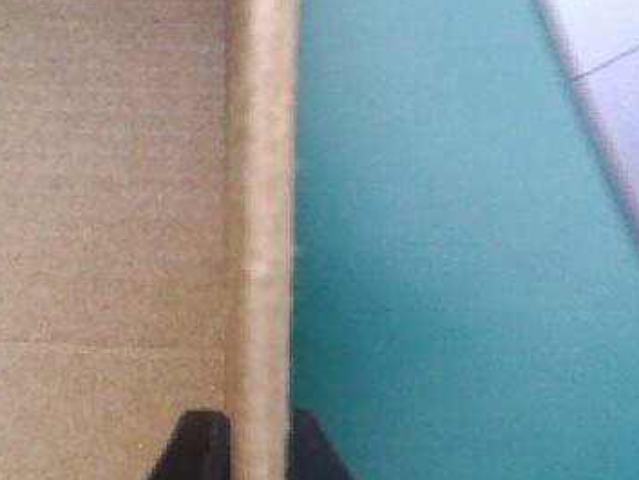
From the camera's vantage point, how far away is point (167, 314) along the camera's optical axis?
175mm

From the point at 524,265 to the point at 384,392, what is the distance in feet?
0.13

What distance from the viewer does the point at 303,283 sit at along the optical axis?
0.624 ft

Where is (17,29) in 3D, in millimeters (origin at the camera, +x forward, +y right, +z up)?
(164, -57, 39)

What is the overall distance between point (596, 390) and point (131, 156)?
0.11m

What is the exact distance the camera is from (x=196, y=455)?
0.10m

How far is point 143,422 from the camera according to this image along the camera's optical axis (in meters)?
0.18

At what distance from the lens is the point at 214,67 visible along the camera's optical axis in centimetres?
16.8

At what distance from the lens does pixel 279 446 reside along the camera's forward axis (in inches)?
3.54

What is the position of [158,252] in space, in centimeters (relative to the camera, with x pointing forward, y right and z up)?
(17.3, -3.1, -0.2)

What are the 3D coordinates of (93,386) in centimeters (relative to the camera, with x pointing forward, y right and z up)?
(17.7, -4.5, -3.0)

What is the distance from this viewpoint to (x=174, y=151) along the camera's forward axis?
0.558ft

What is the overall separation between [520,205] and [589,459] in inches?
2.25

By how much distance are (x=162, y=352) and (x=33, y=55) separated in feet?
0.20

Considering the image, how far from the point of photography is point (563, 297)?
0.643ft

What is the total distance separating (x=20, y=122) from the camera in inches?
6.55

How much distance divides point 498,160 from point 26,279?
10.0 cm

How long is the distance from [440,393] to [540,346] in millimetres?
23
